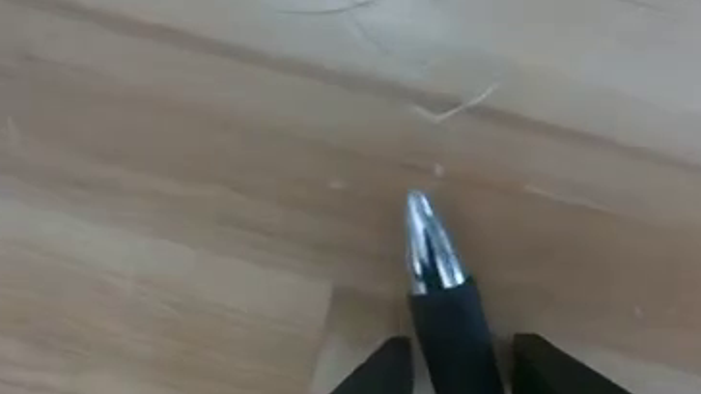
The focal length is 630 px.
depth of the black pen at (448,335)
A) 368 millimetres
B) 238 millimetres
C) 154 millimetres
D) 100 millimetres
D) 100 millimetres

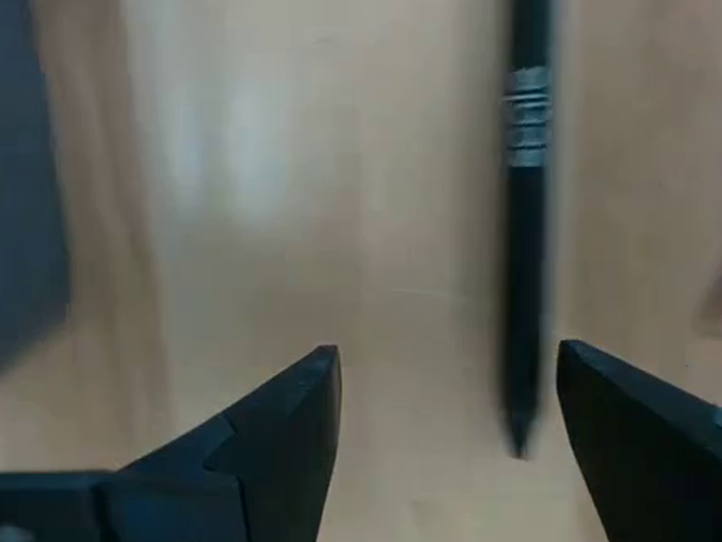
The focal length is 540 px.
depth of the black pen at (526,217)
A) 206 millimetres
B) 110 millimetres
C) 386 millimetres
B) 110 millimetres

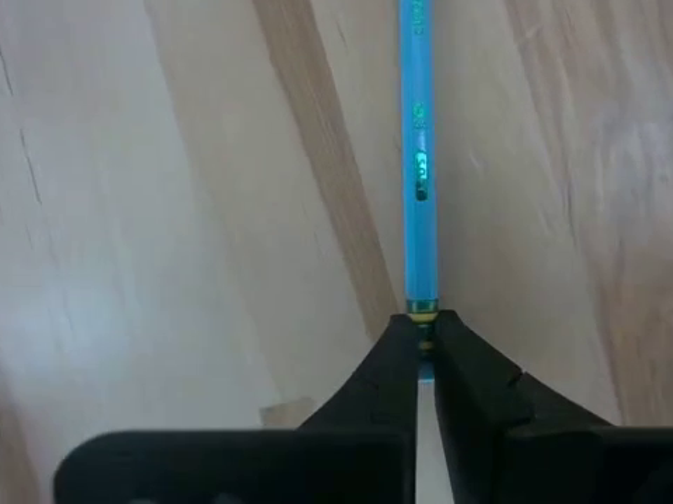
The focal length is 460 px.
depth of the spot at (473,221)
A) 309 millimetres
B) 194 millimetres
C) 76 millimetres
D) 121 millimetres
C) 76 millimetres

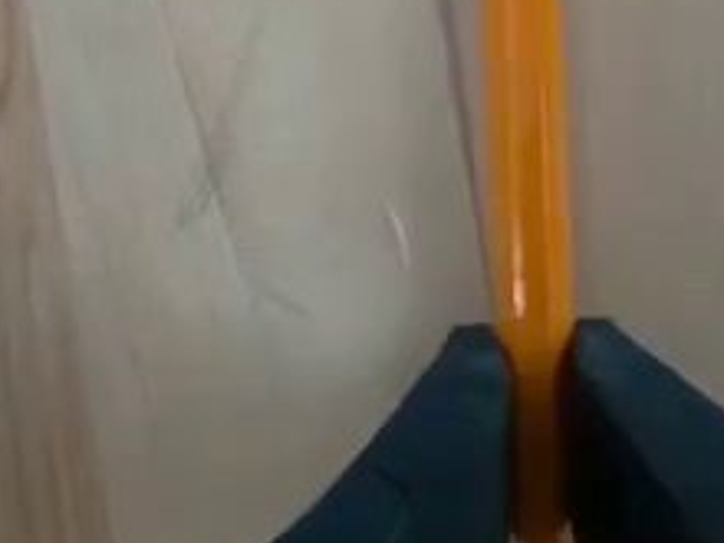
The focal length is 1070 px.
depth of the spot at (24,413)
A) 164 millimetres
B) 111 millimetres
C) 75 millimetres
B) 111 millimetres

